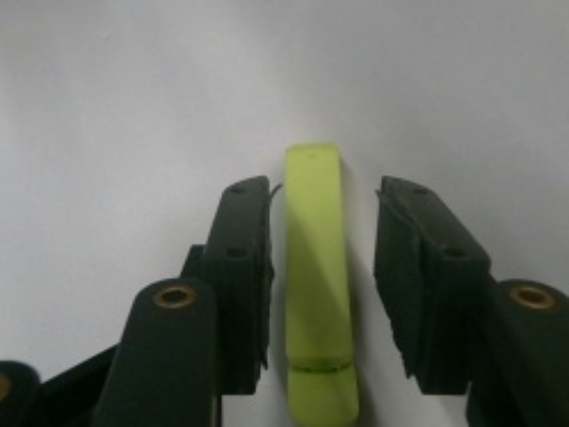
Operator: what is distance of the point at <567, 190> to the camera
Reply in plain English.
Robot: Along the camera's viewing axis, the point at <567, 190> is 12.2 cm out.
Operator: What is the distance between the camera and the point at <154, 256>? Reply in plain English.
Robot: Seen from the camera, the point at <154, 256> lies at a depth of 12.0 cm.
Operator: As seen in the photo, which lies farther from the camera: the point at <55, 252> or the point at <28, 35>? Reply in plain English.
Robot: Of the pair the point at <55, 252> and the point at <28, 35>, the one farther out is the point at <28, 35>.
